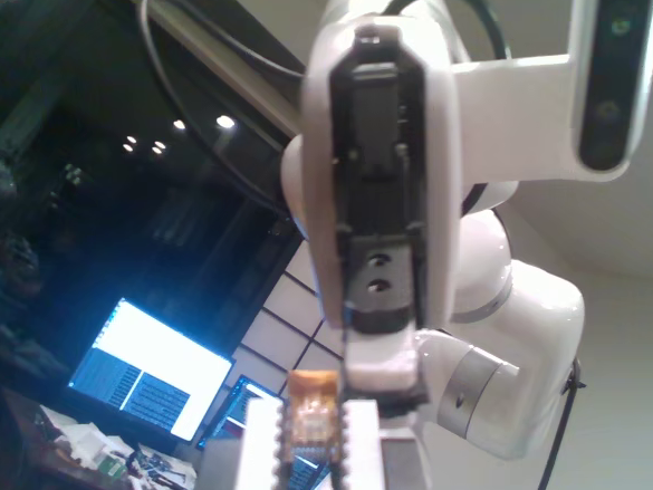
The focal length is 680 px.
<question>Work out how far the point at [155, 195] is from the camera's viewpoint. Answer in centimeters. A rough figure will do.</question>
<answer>About 292 cm.</answer>
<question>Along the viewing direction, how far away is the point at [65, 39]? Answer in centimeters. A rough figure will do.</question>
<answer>About 268 cm from the camera.</answer>
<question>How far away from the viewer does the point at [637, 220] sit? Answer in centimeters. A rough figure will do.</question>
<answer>The depth is 292 cm.</answer>
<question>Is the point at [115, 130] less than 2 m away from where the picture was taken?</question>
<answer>no</answer>
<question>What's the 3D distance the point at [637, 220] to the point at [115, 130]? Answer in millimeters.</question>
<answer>It's about 2222 mm.</answer>
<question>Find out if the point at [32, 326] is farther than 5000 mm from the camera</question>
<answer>no</answer>
